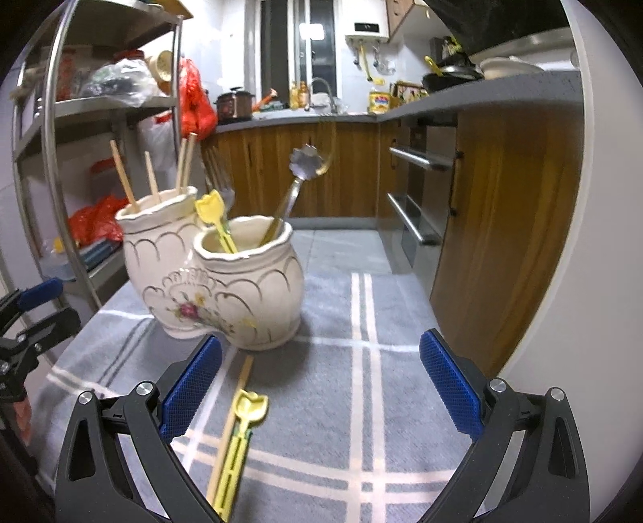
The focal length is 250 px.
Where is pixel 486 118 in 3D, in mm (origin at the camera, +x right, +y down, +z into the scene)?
(289, -259, 305)

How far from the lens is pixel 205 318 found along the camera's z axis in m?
0.192

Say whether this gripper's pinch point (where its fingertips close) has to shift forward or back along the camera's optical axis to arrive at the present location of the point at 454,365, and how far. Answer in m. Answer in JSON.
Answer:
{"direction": "back", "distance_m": 0.051}

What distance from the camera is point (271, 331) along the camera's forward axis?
0.629 feet

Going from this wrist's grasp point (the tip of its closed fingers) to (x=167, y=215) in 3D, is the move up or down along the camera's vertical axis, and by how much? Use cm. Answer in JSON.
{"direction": "up", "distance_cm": 7.6}

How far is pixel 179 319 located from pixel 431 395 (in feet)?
0.732

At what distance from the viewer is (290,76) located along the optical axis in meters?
1.698

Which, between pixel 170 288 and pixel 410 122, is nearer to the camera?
pixel 170 288

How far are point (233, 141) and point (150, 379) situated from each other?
1.608 metres

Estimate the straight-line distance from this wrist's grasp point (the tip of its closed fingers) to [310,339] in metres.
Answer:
0.096

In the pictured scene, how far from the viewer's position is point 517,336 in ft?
0.872

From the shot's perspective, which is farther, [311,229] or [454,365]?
[311,229]

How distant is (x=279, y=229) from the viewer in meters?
0.200

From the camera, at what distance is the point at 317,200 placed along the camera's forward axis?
161.1cm

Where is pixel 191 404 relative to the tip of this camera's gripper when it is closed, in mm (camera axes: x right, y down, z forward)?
(-50, 16, -56)

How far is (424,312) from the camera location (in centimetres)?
24.2

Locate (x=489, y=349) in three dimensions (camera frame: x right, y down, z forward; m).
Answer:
(0.289, 0.144, 0.338)

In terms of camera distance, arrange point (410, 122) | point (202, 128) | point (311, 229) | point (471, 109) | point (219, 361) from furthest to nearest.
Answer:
point (311, 229), point (202, 128), point (410, 122), point (471, 109), point (219, 361)

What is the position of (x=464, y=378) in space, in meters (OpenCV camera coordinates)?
(0.050, 0.039, 0.070)

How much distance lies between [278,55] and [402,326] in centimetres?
241.0

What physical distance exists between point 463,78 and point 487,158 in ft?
2.202

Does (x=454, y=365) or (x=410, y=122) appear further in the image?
(x=410, y=122)

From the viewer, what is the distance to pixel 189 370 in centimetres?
7.8

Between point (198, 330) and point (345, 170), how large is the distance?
1.471 m

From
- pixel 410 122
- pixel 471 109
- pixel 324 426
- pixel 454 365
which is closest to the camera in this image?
pixel 454 365

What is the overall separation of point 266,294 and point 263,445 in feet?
0.358

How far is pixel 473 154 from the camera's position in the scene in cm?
38.3
